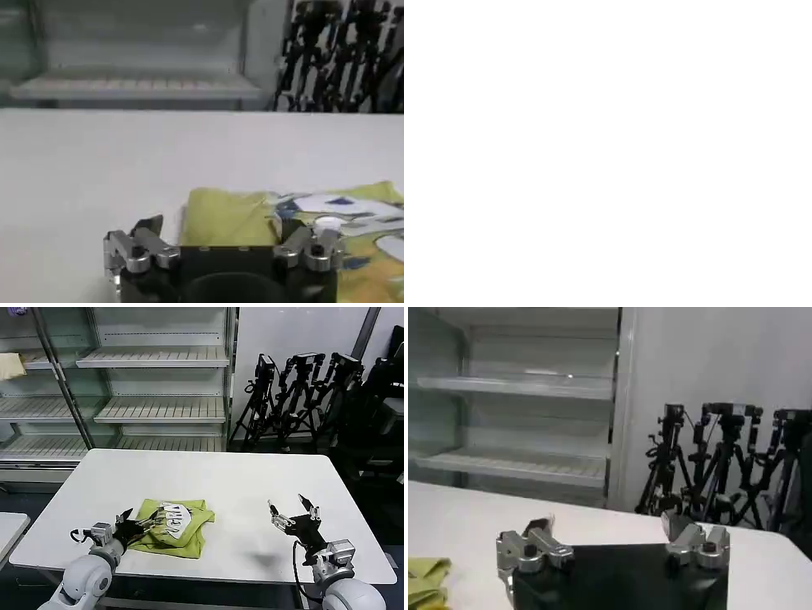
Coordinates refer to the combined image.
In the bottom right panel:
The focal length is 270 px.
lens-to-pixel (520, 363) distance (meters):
1.52
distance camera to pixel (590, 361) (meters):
1.47
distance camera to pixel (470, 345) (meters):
1.53
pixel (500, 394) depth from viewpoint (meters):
1.55
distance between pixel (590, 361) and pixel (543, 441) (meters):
0.51
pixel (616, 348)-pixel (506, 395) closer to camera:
pixel (616, 348)
